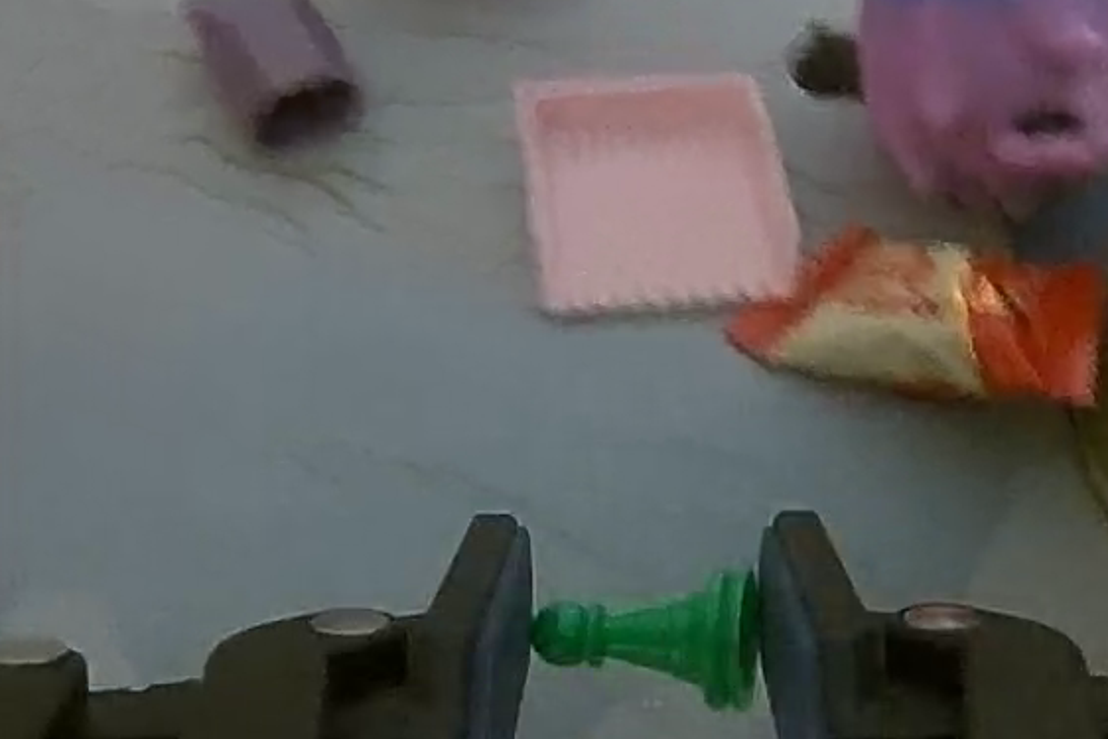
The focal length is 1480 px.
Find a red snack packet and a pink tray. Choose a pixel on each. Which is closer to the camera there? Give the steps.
Red snack packet: at (925, 318), depth ≈ 21.7 cm
Pink tray: at (649, 200), depth ≈ 25.0 cm
Compare the depths: 21.7 < 25.0
Closer: red snack packet
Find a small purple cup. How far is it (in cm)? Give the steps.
Position in the image: (275, 62)
Edges: (214, 88), (333, 31)
Size in the image = √((333 - 214)² + (88 - 31)²) = 132 px
Physical size ≈ 2.3 cm
Depth = focal length · physical size / size in the image = 1480 · 2.3 / 132 = 25.8 cm
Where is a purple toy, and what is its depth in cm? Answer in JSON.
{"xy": [1024, 62], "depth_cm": 22.4}
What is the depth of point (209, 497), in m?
0.21
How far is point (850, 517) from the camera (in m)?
0.22
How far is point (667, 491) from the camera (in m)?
0.22
